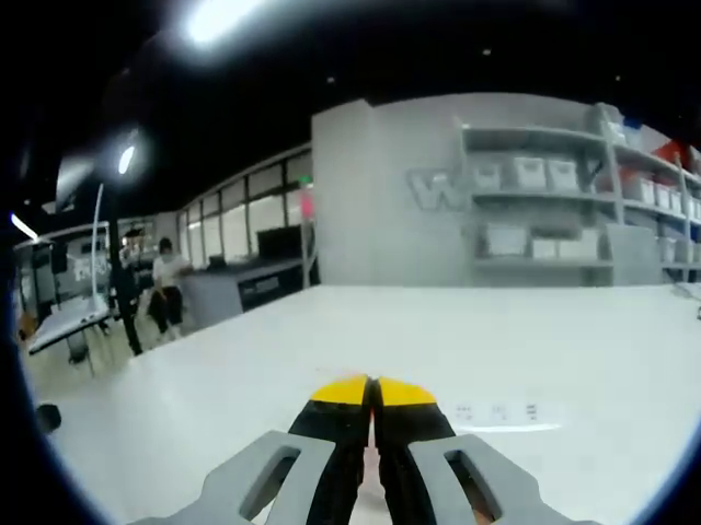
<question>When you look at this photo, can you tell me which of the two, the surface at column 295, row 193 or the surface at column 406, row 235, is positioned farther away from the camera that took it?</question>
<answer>The surface at column 295, row 193.</answer>
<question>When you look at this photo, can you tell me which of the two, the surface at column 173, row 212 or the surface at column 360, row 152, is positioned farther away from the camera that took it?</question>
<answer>The surface at column 173, row 212.</answer>
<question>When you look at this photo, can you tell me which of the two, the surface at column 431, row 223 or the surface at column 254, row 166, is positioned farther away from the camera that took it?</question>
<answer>The surface at column 254, row 166.</answer>
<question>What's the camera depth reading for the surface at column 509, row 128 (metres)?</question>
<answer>1.37 metres.</answer>
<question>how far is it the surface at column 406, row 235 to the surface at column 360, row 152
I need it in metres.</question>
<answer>1.07 metres.</answer>
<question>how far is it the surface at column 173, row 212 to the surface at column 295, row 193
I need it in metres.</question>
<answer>4.00 metres.</answer>
